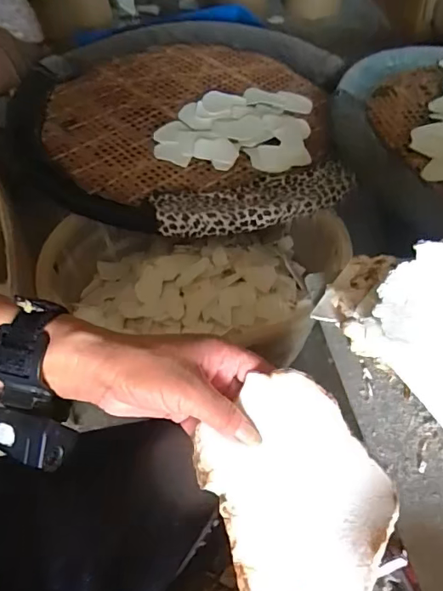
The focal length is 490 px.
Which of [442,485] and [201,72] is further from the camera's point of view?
[201,72]

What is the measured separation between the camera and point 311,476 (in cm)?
30.5

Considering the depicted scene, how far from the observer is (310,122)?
1.22 m

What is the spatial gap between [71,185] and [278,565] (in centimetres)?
98.9

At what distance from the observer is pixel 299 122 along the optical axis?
3.992 ft

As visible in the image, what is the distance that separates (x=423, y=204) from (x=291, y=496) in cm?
83.6

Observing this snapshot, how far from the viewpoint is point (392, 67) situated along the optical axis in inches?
54.68

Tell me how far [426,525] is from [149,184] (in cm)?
89.6

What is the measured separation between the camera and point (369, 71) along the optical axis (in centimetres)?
137.4

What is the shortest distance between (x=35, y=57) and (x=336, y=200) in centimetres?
102.5

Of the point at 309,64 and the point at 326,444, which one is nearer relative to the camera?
the point at 326,444

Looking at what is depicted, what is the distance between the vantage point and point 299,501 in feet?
0.99

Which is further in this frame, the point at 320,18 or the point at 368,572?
the point at 320,18

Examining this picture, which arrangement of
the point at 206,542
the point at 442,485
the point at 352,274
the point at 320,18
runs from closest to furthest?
the point at 442,485
the point at 206,542
the point at 352,274
the point at 320,18

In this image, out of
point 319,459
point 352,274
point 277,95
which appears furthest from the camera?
point 277,95

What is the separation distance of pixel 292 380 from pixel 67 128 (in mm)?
1131

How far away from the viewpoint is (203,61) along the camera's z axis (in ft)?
4.75

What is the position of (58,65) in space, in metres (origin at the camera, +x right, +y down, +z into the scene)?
(-0.465, -0.654, 1.437)

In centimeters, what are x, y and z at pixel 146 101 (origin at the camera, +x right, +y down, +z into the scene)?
(-19.7, -51.2, 132.0)

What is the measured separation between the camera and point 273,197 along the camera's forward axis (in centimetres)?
98.5

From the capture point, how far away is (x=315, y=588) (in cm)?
28.2

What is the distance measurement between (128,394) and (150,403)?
0.046 feet

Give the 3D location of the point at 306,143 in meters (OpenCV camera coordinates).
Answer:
(0.209, -0.373, 1.207)
